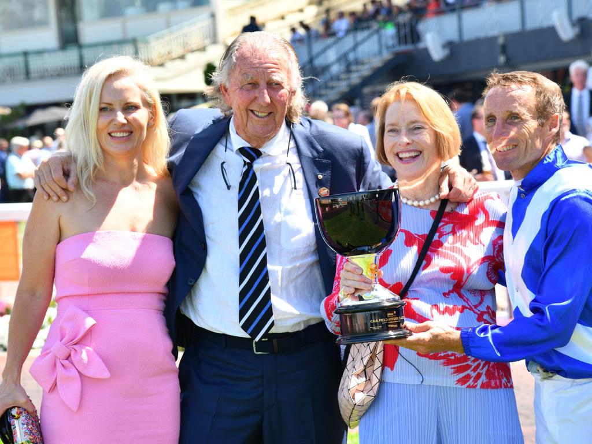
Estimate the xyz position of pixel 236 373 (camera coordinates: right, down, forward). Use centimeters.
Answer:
(-24, 61, 308)

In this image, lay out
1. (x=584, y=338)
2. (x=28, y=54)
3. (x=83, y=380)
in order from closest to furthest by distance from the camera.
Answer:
(x=584, y=338), (x=83, y=380), (x=28, y=54)

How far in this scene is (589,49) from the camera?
17.1 metres

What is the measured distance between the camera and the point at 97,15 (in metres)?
30.3

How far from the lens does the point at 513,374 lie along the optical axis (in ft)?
17.3

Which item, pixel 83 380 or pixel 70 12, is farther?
pixel 70 12

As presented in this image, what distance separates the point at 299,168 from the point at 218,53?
2596 cm

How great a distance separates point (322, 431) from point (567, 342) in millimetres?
1157

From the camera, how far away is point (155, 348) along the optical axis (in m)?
3.06

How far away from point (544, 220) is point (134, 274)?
1.58 metres

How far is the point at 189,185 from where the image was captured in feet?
10.6

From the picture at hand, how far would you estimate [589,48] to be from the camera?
1706 centimetres

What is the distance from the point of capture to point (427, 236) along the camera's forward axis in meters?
2.80

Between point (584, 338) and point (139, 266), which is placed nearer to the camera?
point (584, 338)

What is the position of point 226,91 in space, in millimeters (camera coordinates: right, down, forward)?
(-292, -554, 3236)

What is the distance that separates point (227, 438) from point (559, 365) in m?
1.34

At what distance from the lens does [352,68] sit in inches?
867

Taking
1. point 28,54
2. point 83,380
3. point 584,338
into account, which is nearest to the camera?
point 584,338

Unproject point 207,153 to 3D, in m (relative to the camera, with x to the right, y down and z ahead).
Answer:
(-0.37, -0.29, 3.22)

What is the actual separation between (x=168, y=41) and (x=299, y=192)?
25637 millimetres

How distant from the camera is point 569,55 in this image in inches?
693

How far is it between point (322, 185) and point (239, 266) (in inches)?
19.8
